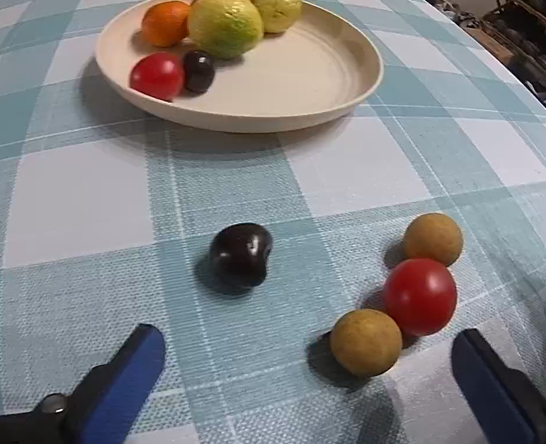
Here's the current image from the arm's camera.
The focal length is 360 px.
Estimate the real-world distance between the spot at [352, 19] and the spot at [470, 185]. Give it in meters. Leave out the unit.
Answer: 0.244
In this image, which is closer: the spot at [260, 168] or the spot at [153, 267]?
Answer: spot at [153, 267]
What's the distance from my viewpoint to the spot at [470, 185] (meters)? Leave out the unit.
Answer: 0.211
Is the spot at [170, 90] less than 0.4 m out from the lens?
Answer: Yes
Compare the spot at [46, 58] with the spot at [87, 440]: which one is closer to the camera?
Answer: spot at [87, 440]
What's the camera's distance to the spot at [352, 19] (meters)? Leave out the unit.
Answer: 0.345
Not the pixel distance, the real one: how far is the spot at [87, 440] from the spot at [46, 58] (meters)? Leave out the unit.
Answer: 0.288
